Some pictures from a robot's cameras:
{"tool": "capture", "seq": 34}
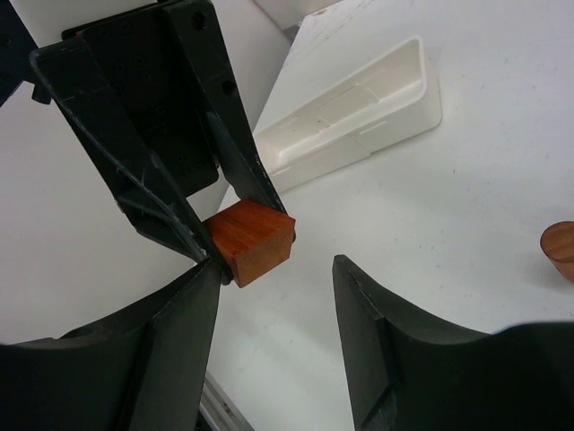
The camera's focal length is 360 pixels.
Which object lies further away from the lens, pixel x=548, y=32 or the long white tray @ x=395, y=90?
The long white tray @ x=395, y=90.

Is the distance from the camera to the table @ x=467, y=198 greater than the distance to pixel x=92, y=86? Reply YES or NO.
YES.

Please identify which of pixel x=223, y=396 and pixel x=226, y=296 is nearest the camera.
Pixel x=223, y=396.

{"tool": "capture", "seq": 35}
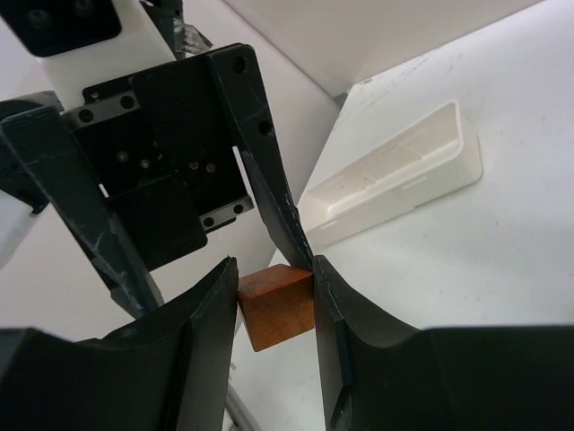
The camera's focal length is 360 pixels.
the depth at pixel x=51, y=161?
About 143mm.

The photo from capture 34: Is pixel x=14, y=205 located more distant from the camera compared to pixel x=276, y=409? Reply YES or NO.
YES.

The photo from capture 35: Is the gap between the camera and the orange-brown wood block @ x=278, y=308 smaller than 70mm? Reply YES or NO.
NO.

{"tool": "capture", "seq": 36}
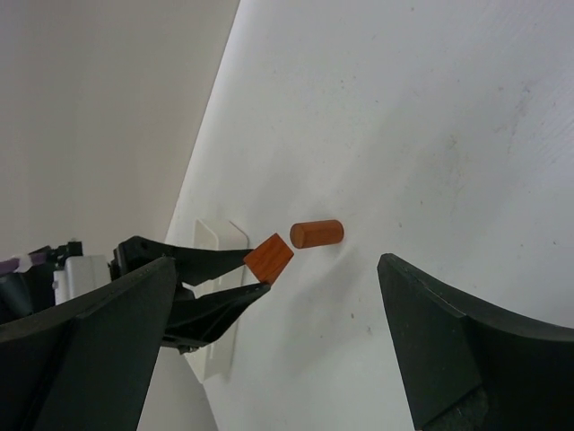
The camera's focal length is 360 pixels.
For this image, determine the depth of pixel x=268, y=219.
About 541mm.

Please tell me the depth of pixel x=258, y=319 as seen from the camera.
About 586mm.

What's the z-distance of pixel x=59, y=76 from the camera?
About 519mm.

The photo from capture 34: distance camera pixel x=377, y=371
About 72mm.

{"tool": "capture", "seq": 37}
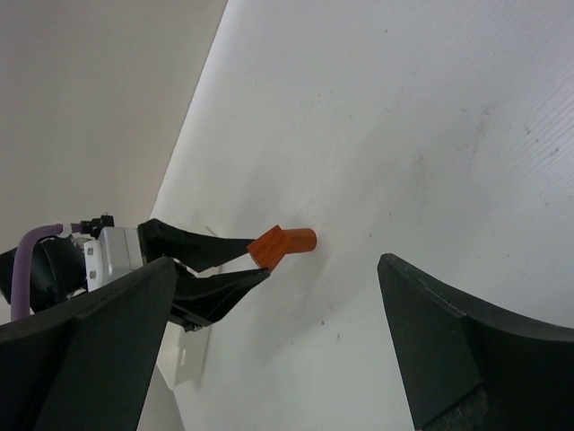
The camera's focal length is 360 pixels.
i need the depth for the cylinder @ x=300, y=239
About 412mm.

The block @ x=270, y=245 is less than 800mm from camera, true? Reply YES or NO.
YES.

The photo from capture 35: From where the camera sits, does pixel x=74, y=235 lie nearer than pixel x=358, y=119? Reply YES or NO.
YES.

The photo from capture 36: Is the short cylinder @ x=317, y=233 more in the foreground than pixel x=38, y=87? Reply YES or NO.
YES.

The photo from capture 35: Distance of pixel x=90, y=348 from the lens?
About 42mm.

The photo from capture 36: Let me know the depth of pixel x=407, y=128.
About 339mm.

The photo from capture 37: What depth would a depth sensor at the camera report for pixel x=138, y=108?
About 625mm.

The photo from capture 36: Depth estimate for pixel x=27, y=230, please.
About 710mm.

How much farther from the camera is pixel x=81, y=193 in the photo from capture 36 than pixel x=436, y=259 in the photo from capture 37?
386mm.

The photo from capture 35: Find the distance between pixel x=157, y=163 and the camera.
About 178mm.

